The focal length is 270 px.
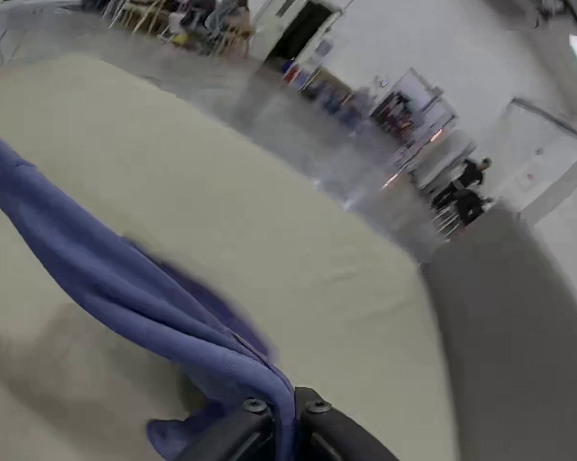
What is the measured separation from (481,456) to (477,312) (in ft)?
1.50

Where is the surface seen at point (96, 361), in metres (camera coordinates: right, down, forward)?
(-0.258, 0.164, 0.269)

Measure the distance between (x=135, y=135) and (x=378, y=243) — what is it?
2.979ft

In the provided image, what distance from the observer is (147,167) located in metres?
0.58

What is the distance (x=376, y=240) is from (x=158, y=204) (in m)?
0.79

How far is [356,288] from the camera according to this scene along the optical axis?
2.357 ft

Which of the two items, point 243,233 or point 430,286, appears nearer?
point 243,233

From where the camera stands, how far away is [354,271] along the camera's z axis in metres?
0.77

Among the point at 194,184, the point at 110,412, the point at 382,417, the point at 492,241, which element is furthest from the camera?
the point at 492,241

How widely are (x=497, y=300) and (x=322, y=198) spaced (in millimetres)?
699

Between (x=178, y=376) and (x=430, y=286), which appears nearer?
(x=178, y=376)

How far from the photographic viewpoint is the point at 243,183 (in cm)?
75.2

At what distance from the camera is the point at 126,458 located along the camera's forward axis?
0.20 meters

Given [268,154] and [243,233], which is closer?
[243,233]

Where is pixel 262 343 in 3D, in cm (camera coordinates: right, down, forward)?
(-4.5, 19.6, 43.8)

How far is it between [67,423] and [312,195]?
911 millimetres

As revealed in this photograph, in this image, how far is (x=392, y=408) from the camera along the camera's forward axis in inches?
19.21

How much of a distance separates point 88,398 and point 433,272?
1156mm

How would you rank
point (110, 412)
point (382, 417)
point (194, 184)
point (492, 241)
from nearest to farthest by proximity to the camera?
point (110, 412) → point (382, 417) → point (194, 184) → point (492, 241)

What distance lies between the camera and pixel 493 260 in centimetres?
77.1

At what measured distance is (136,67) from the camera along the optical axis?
7.068ft

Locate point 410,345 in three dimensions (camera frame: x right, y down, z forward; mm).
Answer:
(362, 325, 691)

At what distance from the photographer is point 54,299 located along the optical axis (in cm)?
28.4
